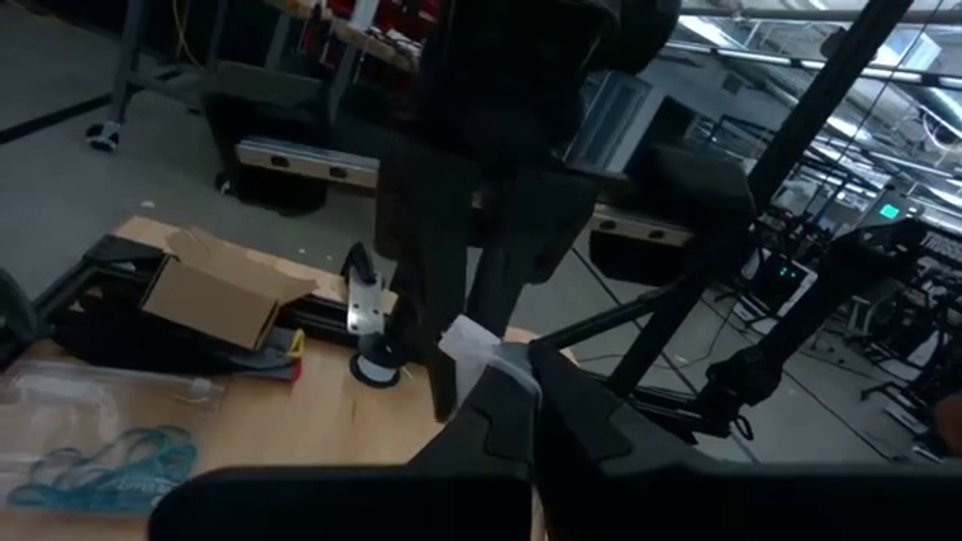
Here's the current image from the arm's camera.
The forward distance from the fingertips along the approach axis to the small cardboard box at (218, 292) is 0.316 meters.
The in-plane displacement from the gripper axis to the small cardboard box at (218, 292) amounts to 0.256 meters left and 0.112 meters down.
